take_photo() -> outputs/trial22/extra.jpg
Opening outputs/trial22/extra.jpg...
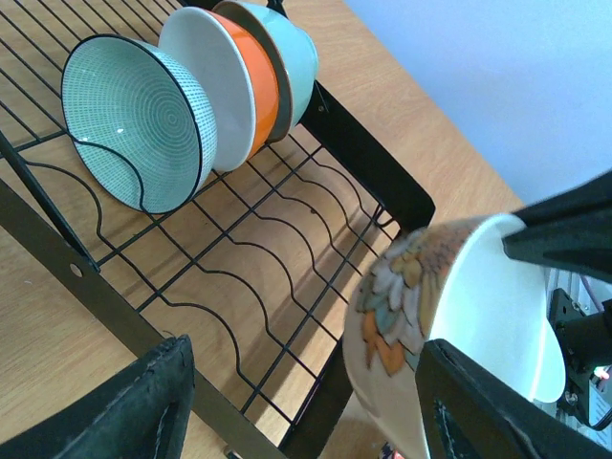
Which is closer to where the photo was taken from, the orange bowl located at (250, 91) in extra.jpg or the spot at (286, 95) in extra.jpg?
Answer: The orange bowl located at (250, 91) in extra.jpg.
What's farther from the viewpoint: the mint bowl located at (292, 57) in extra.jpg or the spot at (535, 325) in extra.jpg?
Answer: The mint bowl located at (292, 57) in extra.jpg.
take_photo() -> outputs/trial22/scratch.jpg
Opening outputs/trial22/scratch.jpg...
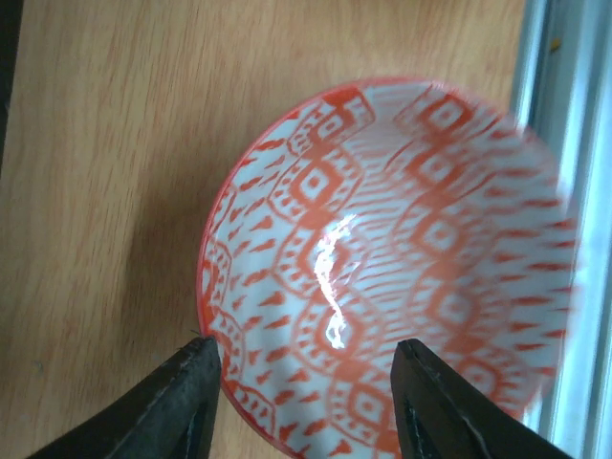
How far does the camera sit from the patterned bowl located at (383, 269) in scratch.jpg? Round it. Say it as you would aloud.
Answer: Fifteen centimetres.
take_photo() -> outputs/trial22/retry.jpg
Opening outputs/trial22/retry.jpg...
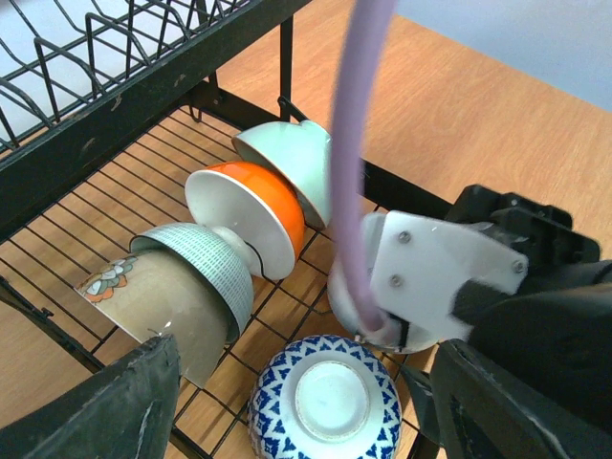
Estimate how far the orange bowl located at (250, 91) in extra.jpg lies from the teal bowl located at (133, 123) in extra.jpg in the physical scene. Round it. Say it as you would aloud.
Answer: Nine centimetres.
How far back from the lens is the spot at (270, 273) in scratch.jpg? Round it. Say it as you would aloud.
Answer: Fourteen centimetres.
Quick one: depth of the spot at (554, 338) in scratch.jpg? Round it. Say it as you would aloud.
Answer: Twelve centimetres.
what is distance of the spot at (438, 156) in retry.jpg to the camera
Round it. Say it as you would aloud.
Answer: Forty-seven centimetres.
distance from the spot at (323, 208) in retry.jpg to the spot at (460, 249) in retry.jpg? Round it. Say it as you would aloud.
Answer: Seventeen centimetres.
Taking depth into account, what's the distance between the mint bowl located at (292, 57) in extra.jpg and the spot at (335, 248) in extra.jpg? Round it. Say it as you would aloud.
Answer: Eighteen centimetres.
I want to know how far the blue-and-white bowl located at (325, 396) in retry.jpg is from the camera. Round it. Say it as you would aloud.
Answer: Twenty-four centimetres.
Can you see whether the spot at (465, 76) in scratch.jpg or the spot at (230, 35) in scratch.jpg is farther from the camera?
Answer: The spot at (465, 76) in scratch.jpg.
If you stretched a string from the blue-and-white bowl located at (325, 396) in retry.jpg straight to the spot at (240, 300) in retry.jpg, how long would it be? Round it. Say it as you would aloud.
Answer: Nine centimetres.
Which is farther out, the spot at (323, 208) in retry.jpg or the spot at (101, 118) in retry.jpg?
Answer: The spot at (323, 208) in retry.jpg.
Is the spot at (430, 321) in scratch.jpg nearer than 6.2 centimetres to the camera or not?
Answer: Nope.
